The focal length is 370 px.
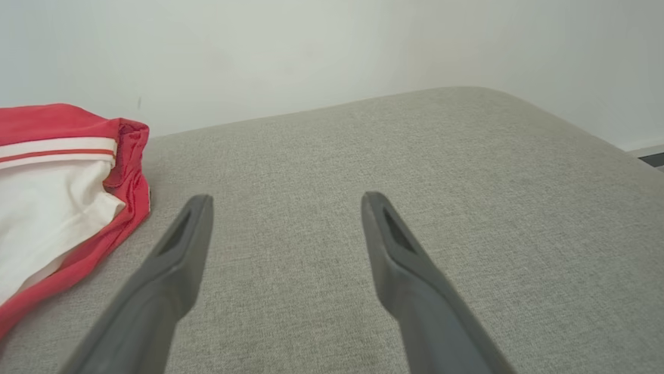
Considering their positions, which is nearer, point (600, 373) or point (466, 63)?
point (600, 373)

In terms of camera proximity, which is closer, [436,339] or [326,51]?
[436,339]

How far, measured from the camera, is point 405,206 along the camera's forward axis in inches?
10.40

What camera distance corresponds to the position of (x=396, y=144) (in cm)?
34.2

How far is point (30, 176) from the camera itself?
0.222 meters

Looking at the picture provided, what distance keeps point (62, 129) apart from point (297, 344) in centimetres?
21.8

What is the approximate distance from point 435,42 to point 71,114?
51.7cm

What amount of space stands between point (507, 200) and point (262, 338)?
189 mm

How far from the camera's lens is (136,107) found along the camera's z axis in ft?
1.776

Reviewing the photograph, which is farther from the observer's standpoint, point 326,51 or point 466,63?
point 466,63

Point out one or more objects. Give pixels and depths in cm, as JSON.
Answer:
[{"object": "pale wall", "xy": [300, 7], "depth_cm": 52.8}]

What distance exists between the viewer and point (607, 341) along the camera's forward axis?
17.8 cm

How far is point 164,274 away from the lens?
78 mm

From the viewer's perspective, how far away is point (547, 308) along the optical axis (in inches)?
7.64

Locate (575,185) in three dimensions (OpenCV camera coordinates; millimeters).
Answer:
(175, -1, 278)

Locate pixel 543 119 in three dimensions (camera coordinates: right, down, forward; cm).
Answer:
(21.2, -6.8, 39.0)

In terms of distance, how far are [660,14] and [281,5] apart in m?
0.643

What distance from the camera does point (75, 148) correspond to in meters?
0.236
